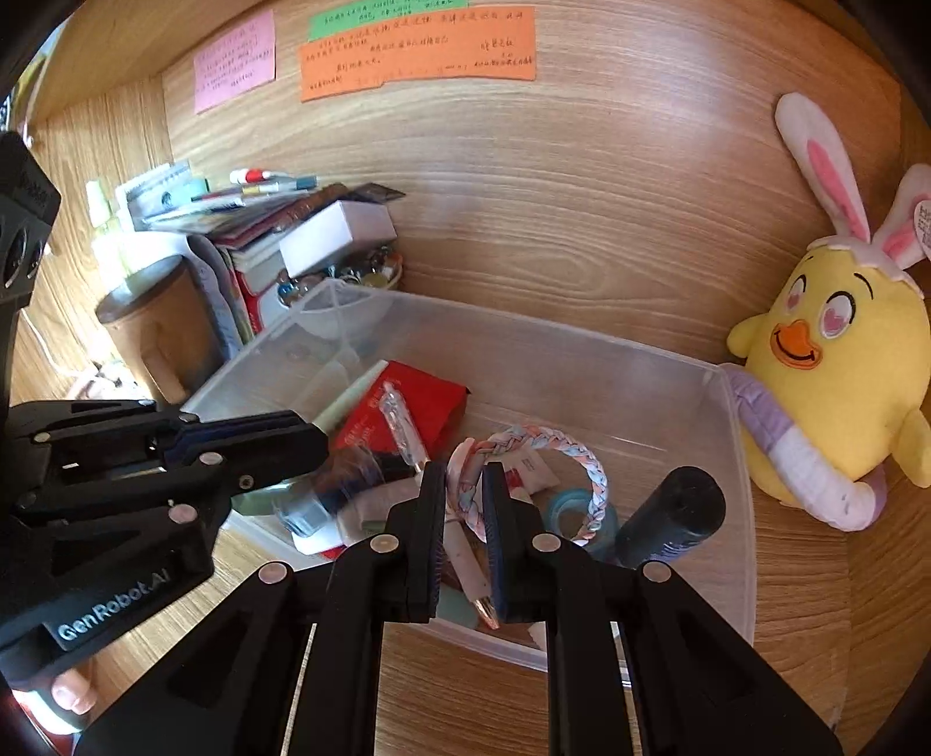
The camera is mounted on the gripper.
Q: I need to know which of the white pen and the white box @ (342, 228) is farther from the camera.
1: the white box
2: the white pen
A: 1
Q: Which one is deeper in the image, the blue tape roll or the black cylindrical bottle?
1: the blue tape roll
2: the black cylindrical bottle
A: 1
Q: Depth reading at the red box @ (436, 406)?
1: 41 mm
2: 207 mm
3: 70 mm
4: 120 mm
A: 2
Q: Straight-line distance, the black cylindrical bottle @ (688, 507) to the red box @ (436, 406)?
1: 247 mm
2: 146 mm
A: 2
